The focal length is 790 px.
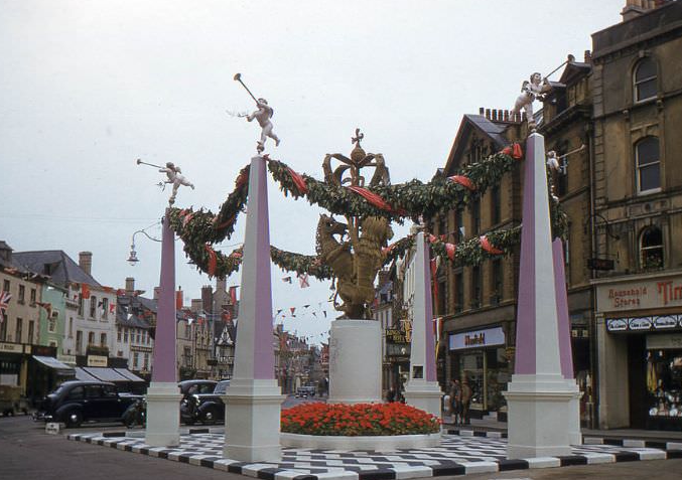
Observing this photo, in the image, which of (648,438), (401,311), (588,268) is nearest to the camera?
(648,438)

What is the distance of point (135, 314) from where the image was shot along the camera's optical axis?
75983 mm

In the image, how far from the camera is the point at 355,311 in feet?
63.5

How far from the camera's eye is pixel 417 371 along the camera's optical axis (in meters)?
21.5

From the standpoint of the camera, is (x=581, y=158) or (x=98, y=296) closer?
(x=581, y=158)

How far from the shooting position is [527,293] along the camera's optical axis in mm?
14656

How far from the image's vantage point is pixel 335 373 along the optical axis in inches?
734

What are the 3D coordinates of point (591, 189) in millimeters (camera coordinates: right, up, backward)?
(9494, 1907, -29837)

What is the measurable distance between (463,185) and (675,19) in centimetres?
1530

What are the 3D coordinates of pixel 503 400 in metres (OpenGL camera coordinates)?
(7.40, -7.31, -36.03)

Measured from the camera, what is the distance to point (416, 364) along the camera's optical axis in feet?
69.9

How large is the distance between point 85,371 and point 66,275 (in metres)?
14.3

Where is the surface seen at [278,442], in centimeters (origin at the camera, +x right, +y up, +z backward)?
(-114, -370, -1449)

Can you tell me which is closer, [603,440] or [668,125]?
[603,440]

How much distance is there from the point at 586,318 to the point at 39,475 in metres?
22.1

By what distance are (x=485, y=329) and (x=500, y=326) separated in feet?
6.41

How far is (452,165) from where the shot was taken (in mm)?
45983

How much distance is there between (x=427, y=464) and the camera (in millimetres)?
13412

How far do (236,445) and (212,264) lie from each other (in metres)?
6.18

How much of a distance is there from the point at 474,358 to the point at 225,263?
24.4m

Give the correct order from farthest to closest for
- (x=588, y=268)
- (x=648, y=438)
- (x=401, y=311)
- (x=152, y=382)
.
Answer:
(x=401, y=311)
(x=588, y=268)
(x=648, y=438)
(x=152, y=382)

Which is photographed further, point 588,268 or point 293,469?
point 588,268

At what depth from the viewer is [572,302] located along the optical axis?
102ft
